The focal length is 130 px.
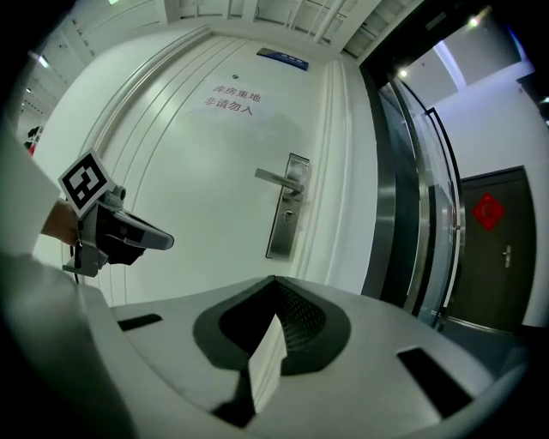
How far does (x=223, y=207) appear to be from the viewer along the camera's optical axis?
1.150ft

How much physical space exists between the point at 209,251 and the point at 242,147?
1.072ft

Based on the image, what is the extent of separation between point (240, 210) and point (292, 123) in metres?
0.371

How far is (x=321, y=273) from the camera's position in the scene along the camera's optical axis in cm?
35.1

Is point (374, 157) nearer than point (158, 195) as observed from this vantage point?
No

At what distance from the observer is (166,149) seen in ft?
1.019

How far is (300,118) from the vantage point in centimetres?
42.7

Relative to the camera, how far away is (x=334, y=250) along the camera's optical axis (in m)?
0.358

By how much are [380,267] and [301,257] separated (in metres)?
0.307

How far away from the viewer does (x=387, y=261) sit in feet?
1.158

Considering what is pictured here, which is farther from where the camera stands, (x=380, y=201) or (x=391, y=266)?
(x=380, y=201)

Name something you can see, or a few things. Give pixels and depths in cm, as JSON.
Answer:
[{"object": "key", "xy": [287, 214], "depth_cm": 37.8}]

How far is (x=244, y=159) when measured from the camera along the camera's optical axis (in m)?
0.371

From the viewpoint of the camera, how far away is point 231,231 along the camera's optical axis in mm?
352

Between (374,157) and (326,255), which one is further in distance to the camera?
(374,157)

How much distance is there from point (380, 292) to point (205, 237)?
0.592 m

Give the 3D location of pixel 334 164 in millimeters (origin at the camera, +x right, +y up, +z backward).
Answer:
(197, 172, -389)

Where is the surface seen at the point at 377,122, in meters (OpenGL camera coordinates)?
(0.535, 0.490, -0.479)
